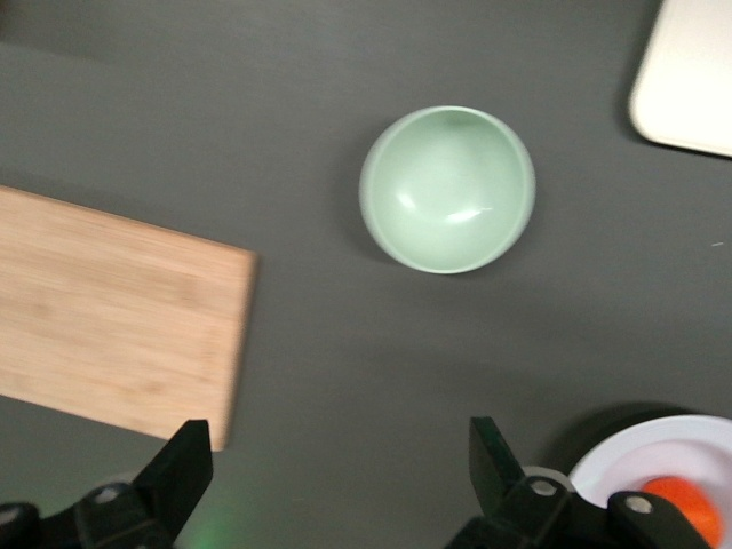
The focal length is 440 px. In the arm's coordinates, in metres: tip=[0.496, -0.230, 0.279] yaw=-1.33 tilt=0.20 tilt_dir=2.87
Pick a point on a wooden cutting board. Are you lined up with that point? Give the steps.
Wooden cutting board: at (122, 311)
Going straight down, the gripper lands at: (386, 268)
Offset right in the picture: about -0.275 m
Offset up in the picture: about -0.043 m
Picture right, in the arm's axes = (cos(yaw), sin(yaw)) = (cos(-1.33), sin(-1.33)) = (0.238, -0.971)
Picture up, in the arm's axes = (-sin(yaw), cos(yaw)) = (0.971, 0.238)
Move = offset right * picture right + offset up * picture up = -0.275 * (0.238, -0.971) + (-0.043) * (0.971, 0.238) = (-0.107, 0.257) m
New position = tip + move = (0.496, -0.230) + (-0.107, 0.257) = (0.389, 0.027) m
Length of the move = sqrt((-0.107)^2 + 0.257^2) = 0.278 m
Lined up (within 0.02 m)? 0.278 >= 0.02, so no
